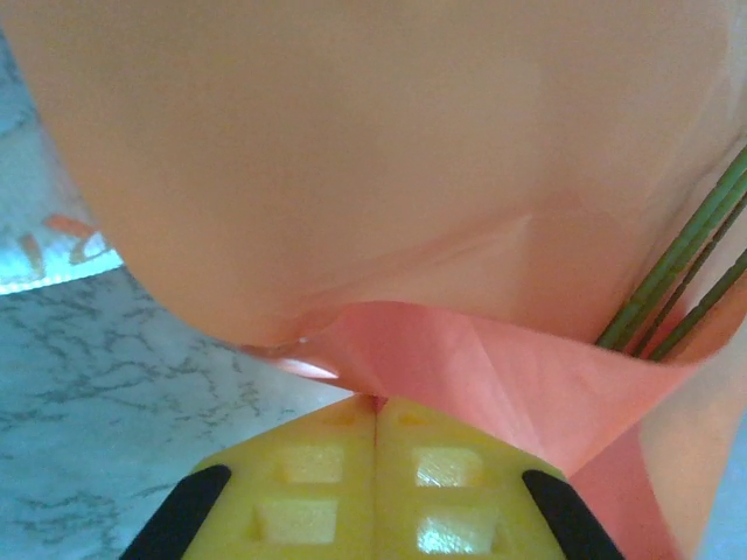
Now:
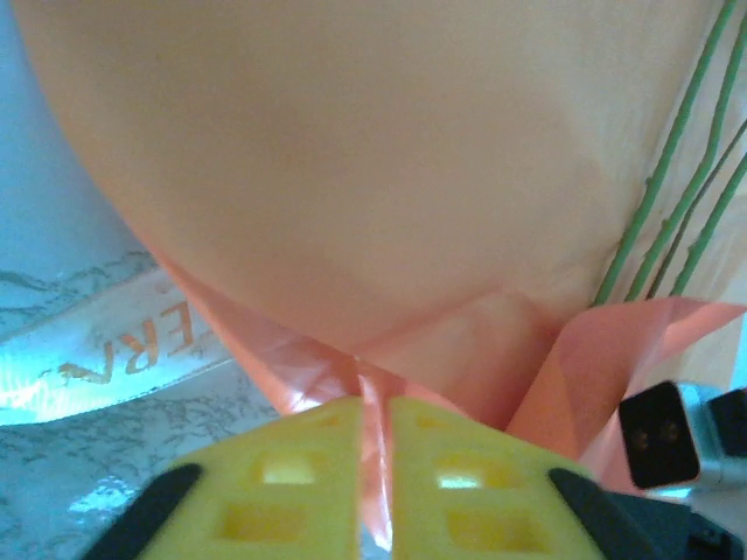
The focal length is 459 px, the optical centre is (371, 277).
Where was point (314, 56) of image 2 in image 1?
out of view
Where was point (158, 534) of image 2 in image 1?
on the gripper
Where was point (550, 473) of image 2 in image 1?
on the gripper
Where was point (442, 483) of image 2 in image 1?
on the gripper
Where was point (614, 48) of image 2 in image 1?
out of view
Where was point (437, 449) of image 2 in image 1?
on the gripper
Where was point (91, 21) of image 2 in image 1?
out of view
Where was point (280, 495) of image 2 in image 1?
on the gripper
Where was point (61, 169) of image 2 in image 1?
out of view
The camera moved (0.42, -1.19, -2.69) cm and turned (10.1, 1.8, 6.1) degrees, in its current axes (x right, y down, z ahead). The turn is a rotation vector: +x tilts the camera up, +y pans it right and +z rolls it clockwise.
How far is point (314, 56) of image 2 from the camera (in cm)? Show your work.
In image 1: out of view, so can't triangulate
Depth by eye ≈ 9.8 cm
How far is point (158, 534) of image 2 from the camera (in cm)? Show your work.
In image 1: it moves with the camera, so can't triangulate
Depth by eye ≈ 5.1 cm
